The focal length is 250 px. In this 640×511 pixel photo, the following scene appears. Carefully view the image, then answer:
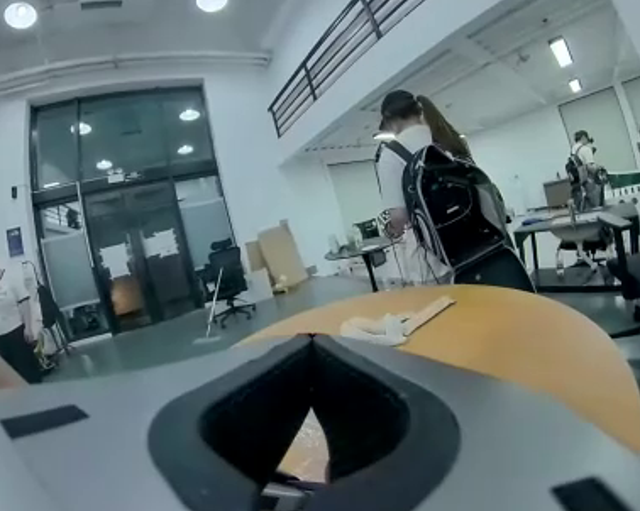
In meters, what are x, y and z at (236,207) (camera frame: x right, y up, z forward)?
(-1.439, 0.797, 4.197)

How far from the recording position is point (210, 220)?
4.194 m

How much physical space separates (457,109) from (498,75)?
44.16 inches

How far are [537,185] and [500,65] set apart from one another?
3217 mm

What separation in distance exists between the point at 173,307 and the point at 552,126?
25.650 feet

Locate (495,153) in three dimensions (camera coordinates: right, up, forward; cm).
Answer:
(400.5, 217.5, 479.0)

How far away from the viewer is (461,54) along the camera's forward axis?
6.747 feet

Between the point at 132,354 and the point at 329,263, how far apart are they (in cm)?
352.5

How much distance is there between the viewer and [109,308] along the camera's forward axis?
3.506 m

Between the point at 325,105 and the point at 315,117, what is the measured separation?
0.949 ft

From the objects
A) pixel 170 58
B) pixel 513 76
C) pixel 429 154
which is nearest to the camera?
pixel 429 154

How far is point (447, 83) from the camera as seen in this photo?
106.21 inches

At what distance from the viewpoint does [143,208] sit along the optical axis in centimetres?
367.5

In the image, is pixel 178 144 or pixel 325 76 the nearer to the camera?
pixel 325 76

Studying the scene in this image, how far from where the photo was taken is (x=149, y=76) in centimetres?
325.5

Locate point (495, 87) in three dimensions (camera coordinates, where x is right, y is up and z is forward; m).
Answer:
(2.727, 2.461, 2.896)

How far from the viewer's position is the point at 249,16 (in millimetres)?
3098

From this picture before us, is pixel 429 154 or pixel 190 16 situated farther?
pixel 190 16

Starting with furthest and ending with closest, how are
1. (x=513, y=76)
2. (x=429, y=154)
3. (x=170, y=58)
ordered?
(x=170, y=58)
(x=513, y=76)
(x=429, y=154)

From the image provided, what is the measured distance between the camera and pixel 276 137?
4450 mm

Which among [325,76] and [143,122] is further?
[143,122]

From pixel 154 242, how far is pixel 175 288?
824mm

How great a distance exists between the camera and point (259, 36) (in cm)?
364.3
